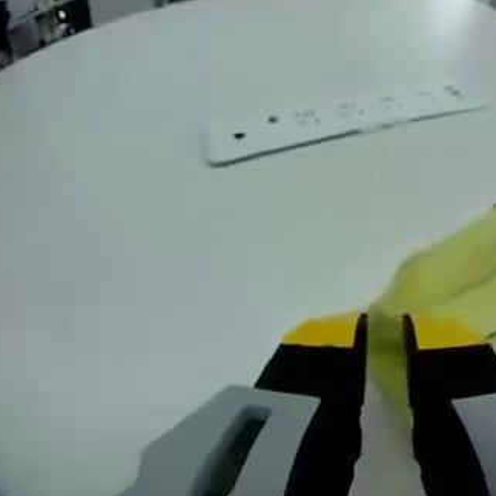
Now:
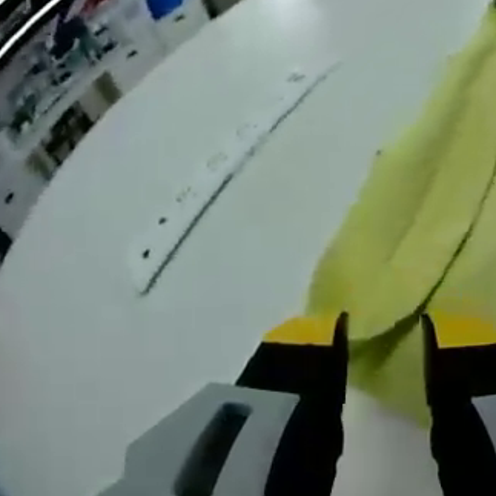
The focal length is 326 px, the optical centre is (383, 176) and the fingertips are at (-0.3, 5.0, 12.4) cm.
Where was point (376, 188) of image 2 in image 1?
[479, 232]
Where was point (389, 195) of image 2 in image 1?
[484, 243]
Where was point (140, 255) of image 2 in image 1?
[231, 133]
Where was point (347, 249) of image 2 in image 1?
[427, 266]
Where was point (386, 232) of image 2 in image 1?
[463, 272]
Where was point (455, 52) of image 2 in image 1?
out of view
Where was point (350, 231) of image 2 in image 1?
[437, 252]
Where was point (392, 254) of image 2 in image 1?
[460, 293]
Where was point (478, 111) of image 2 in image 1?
out of view
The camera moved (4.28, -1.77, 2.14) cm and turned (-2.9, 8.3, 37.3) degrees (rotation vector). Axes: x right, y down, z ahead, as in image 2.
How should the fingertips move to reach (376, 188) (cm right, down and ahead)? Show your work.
Match in image 1: (479, 232)
Lens distortion: small
With the camera's turn undone = (479, 232) rotated by (2.9, -8.3, -37.3) degrees = (441, 162)
Disparity in x = 441 − 376 = 65 px
Pixels from centre = 441 − 383 = 58 px
Depth = (focal length × move right − pixels from centre × move ahead) / disparity = (326 × 4.28 − 58 × 2.14) / 65 = (1395.28 − 124.12) / 65 = 1271.16 / 65 = 19.6 cm
Right of the camera = (x − centre x) × depth / focal length = (376 − 383) × 19.6 / 326 = -0.4 cm
Down from the camera = (y − centre y) × depth / focal length = (188 − 176) × 19.6 / 326 = 0.7 cm
Offset = (right, down, depth) − fingertips = (-0.4, 0.7, 19.6) − (-0.3, 5.0, 12.4) = (-0.1, -4.3, 7.2) cm
Between the fingers? no
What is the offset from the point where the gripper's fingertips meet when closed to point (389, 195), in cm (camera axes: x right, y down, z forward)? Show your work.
Match in image 1: (484, 243)
Lens distortion: too large to triangulate
Depth ≈ 18.3 cm
Right of the camera = (x − centre x) × depth / focal length = (389 − 383) × 18.3 / 326 = 0.3 cm
Down from the camera = (y − centre y) × depth / focal length = (195 − 176) × 18.3 / 326 = 1.1 cm
Offset = (right, down, depth) − fingertips = (0.3, 1.1, 18.3) − (-0.3, 5.0, 12.4) = (0.6, -3.9, 5.9) cm
Between the fingers? no
